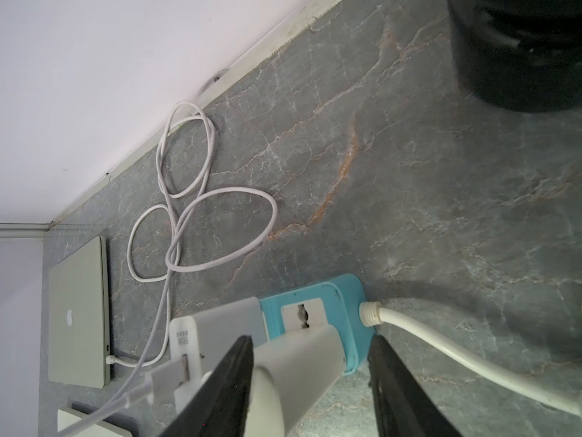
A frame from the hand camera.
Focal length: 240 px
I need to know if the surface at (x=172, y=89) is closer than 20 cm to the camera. No.
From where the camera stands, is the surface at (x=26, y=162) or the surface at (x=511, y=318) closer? The surface at (x=511, y=318) is closest.
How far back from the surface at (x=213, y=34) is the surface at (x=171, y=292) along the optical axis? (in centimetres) 8.8 cm farther.
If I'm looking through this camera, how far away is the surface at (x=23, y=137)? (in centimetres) Estimated at 36.3 cm.
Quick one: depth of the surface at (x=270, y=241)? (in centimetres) Depth: 21.3 cm.
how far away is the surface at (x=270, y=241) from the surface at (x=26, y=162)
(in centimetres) Best guess: 47.3 cm.
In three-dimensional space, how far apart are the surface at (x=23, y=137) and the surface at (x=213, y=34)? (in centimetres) About 33.7 cm apart.
